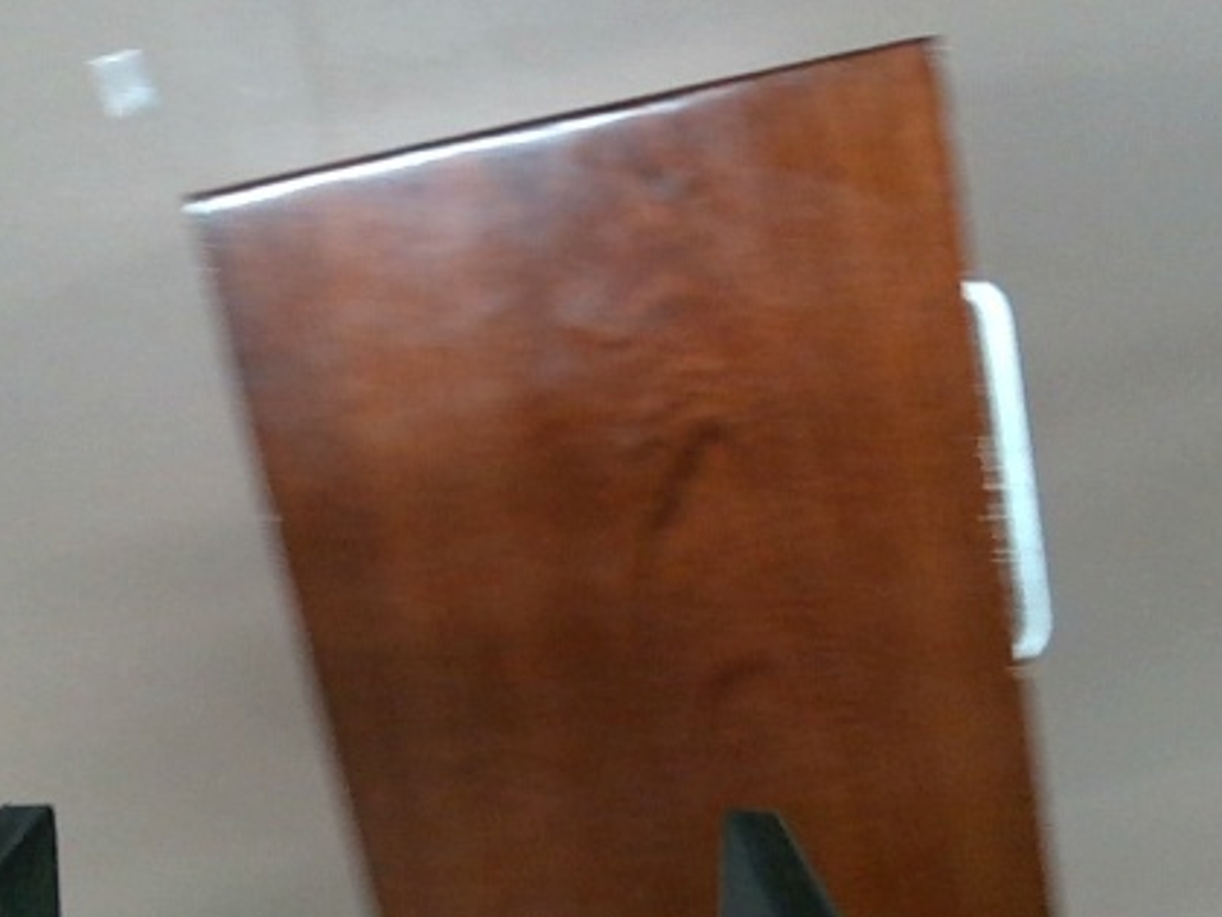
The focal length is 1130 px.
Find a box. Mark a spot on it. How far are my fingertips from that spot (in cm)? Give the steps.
Where the fingertips would meet: at (392, 837), depth ≈ 16.4 cm
Box: at (644, 545), depth ≈ 39.9 cm
Forward = object depth − fingertip depth = 39.9 − 16.4 = 23.5 cm
Right of the fingertips ≈ 7.4 cm
Down from the fingertips ≈ -1.5 cm
Straight-line distance = √(forward² + right² + down²) = √(23.5² + 7.4² + (-1.5)²) = 24.7 cm
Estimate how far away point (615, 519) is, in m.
0.397
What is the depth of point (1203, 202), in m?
0.598
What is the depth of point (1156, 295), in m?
0.605
